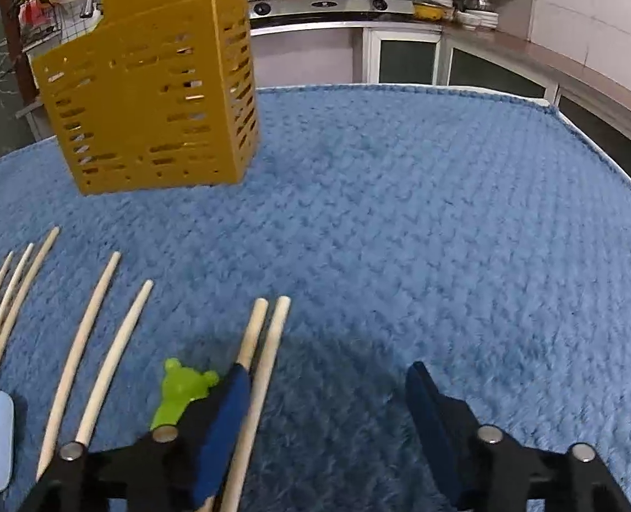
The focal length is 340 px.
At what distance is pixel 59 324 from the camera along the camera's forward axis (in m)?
0.147

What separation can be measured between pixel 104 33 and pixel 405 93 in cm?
32.2

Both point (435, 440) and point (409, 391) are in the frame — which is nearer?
point (435, 440)

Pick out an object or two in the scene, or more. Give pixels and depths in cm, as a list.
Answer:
- yellow slotted utensil holder (160, 100): 18.2 cm
- green bear-handled knife (182, 392): 11.4 cm

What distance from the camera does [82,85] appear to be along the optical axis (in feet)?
0.552

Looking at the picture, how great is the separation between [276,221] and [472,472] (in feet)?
0.535

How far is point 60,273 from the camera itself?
0.173 meters

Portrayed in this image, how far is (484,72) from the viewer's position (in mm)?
914

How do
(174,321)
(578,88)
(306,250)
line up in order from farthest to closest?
1. (578,88)
2. (306,250)
3. (174,321)

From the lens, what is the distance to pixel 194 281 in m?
0.165

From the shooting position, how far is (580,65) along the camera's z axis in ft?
2.818

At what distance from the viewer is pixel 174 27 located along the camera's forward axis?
0.148 metres

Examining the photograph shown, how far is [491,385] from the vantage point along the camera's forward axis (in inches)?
4.73

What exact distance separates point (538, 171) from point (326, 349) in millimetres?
242

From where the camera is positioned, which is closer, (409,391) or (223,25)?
(409,391)

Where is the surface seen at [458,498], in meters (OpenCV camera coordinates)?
(0.032, 0.053, 0.056)

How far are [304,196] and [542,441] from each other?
0.187 meters

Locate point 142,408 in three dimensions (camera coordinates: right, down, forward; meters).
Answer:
(-0.073, 0.062, 0.117)
